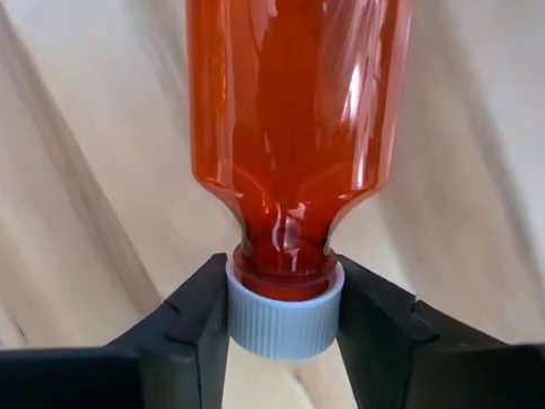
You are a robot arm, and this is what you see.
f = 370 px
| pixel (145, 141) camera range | 12.2 centimetres |
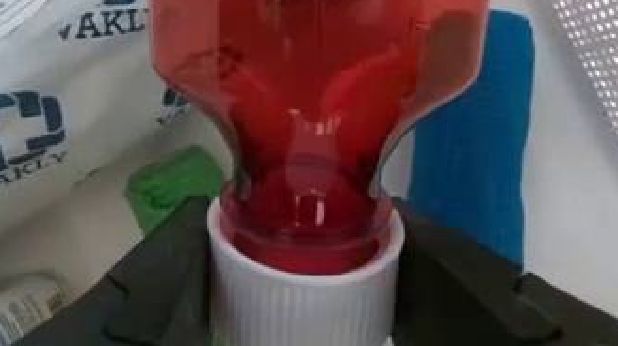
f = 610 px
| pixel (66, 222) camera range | 19.6 centimetres |
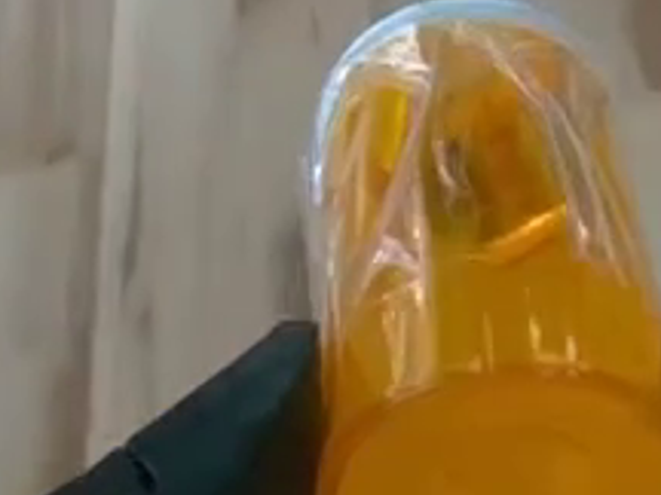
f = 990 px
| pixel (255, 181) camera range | 29.8 centimetres |
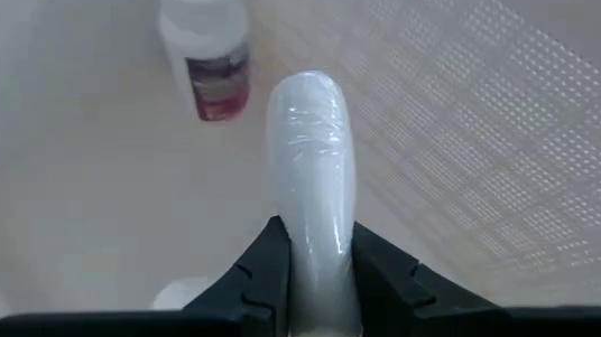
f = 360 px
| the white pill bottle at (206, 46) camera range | 23.8 centimetres |
